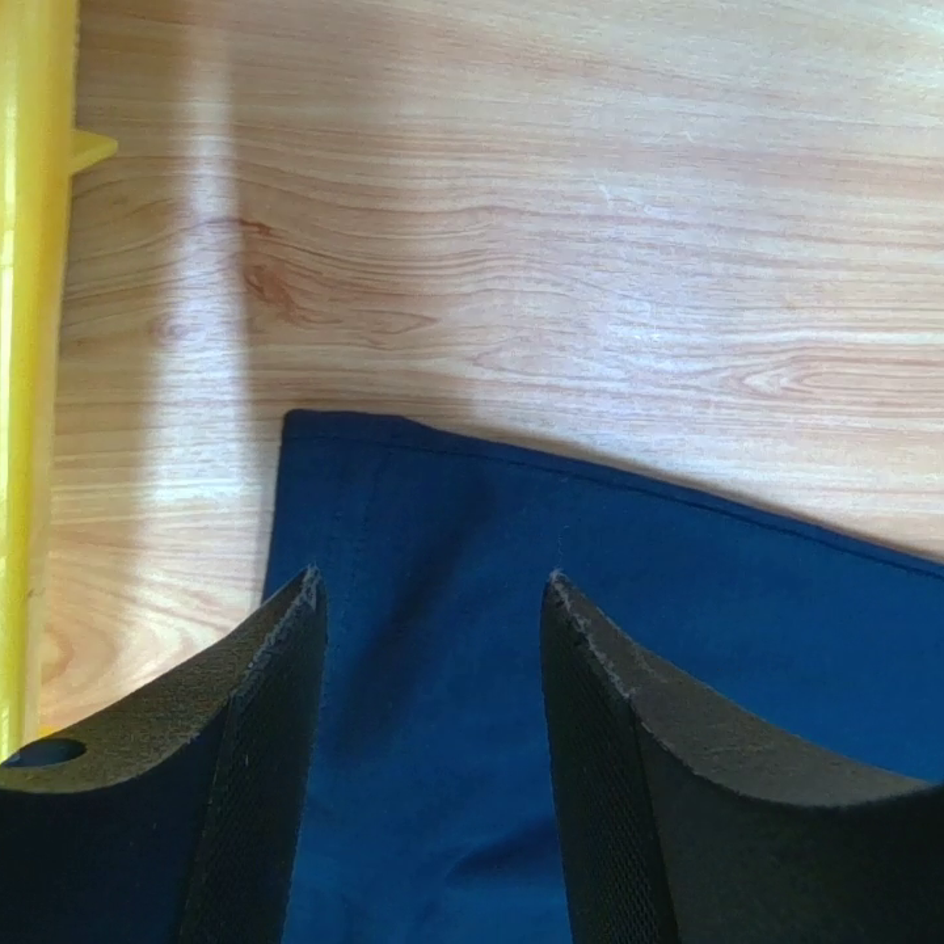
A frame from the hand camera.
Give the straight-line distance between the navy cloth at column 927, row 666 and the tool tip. Approximately 0.140 metres
